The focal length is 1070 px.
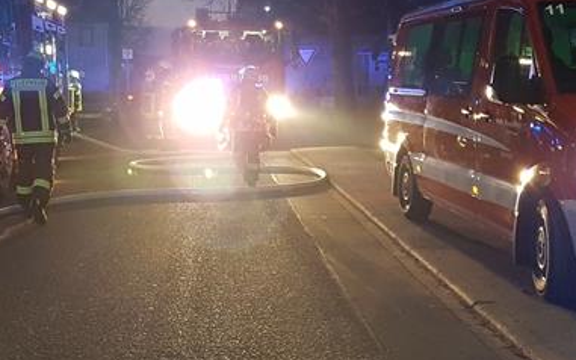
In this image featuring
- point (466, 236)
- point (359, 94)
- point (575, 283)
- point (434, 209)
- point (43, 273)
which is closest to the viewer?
point (575, 283)

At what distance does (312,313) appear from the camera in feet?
24.6

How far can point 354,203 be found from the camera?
13294 millimetres

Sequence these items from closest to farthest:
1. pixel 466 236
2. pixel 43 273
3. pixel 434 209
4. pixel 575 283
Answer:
1. pixel 575 283
2. pixel 43 273
3. pixel 466 236
4. pixel 434 209

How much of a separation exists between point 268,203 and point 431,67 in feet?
11.0

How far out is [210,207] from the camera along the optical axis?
12.9 m

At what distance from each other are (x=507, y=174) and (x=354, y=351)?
8.49ft

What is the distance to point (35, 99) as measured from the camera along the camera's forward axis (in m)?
11.2

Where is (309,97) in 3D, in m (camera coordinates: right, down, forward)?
(0.85, -3.33, 43.11)

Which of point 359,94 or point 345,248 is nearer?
point 345,248

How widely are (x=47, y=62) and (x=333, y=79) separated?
44.1ft

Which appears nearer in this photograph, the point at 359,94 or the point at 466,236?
the point at 466,236

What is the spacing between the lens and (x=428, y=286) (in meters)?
8.61

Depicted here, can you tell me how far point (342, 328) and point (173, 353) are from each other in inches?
49.3

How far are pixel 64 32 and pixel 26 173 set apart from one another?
11.0 m

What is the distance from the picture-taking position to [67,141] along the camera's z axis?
12176 mm

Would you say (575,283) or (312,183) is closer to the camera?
(575,283)

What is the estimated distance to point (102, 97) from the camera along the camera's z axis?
53979 millimetres

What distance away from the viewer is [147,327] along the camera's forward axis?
705 centimetres

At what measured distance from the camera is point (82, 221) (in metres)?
11.9

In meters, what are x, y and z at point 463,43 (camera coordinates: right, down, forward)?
(1.64, -1.28, 10.07)

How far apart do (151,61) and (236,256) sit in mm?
29199

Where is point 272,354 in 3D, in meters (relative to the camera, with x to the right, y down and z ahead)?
(-0.09, 1.04, 6.42)
